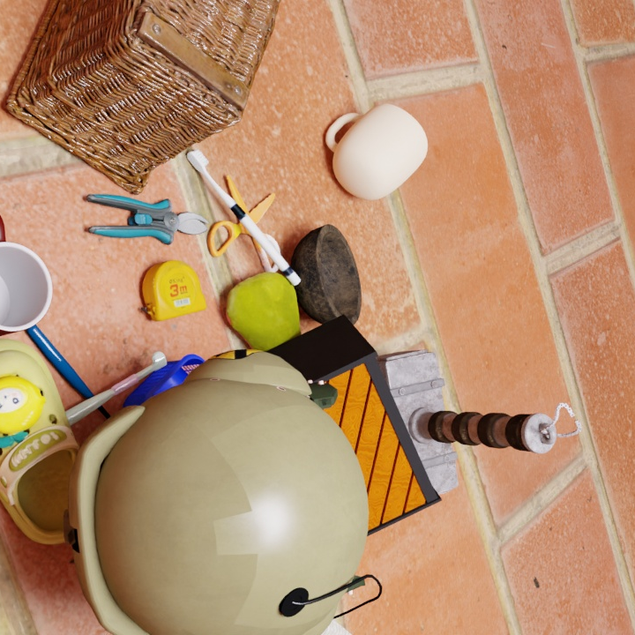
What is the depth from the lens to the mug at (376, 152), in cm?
102.2
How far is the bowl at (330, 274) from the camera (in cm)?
95.2
